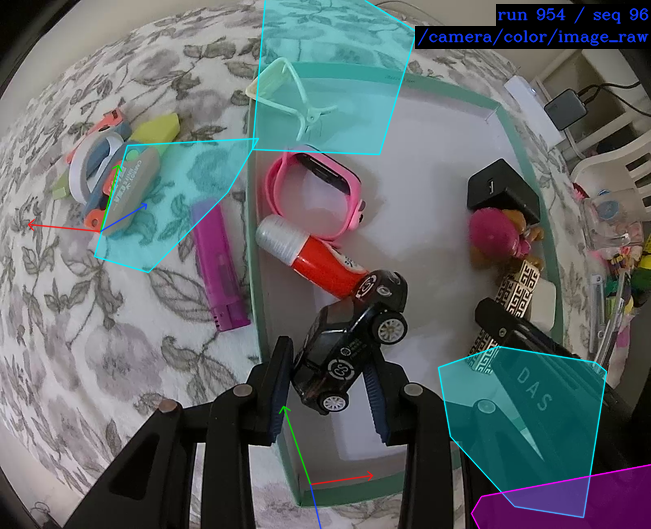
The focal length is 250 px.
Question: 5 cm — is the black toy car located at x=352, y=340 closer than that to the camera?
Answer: no

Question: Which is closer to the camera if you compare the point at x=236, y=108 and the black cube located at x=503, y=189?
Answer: the black cube located at x=503, y=189

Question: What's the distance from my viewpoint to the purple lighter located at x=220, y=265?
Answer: ~13.5 cm

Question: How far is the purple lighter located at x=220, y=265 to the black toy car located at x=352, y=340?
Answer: ~8.6 cm

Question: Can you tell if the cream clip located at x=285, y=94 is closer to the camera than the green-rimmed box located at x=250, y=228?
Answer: no

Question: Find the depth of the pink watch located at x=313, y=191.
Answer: ~15.1 cm

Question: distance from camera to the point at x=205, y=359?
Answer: ~13.5 cm

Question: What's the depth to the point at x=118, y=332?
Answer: ~12.8 cm

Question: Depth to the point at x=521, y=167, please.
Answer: ~16.2 cm

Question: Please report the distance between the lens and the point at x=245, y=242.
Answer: ~14.6 cm

